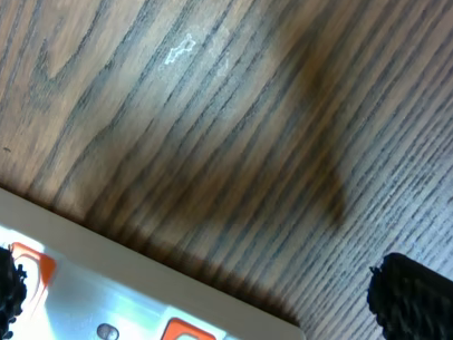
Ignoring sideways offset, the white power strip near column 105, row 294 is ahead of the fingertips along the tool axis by 6 mm.
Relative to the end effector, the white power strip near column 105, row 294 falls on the left.
